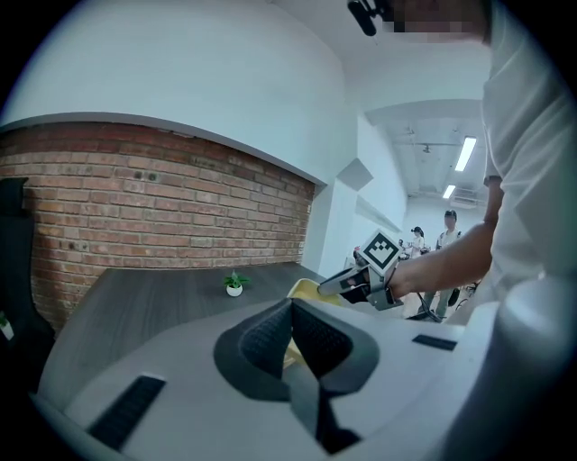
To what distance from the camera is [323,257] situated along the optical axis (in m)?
1.03

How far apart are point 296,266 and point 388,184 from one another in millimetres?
2300

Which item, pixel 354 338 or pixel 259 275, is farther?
pixel 259 275

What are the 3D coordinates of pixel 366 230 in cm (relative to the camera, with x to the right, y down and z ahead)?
(124.8, -2.7, 198.7)

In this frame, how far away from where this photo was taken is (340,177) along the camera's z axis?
3.226 feet

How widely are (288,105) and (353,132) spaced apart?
1.694 feet

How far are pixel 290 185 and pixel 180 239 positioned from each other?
774 millimetres

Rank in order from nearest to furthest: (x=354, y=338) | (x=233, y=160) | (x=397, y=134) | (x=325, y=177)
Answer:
(x=354, y=338) → (x=233, y=160) → (x=325, y=177) → (x=397, y=134)

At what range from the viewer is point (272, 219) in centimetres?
91.8

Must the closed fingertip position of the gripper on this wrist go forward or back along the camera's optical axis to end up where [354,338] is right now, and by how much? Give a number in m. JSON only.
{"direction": "back", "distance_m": 0.062}

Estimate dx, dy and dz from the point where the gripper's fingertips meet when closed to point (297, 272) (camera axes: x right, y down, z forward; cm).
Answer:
(5.9, 22.5, 79.2)

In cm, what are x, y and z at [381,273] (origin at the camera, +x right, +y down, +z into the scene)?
(17.1, 7.6, 21.3)

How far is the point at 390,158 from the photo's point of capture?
2072 mm

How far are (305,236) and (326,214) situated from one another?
0.876 feet

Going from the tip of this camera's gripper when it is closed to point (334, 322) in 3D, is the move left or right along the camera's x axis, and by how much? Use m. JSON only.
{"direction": "right", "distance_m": 0.017}

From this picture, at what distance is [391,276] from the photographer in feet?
0.70

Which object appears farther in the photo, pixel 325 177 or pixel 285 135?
pixel 325 177

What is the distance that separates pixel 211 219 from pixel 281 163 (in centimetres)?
51.5

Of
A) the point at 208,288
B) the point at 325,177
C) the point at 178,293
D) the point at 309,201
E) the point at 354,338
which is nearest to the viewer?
the point at 354,338

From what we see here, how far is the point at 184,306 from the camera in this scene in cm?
36.6

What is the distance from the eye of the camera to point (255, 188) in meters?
0.80

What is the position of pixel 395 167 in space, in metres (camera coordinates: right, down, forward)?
(2.323, -1.409, 2.326)

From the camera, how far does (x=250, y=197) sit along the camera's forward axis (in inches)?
30.94

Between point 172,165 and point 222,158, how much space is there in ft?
0.84

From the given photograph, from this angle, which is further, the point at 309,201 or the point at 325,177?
the point at 309,201

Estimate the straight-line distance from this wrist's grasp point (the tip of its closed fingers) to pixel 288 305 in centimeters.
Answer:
1.5

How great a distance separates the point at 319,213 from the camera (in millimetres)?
1060
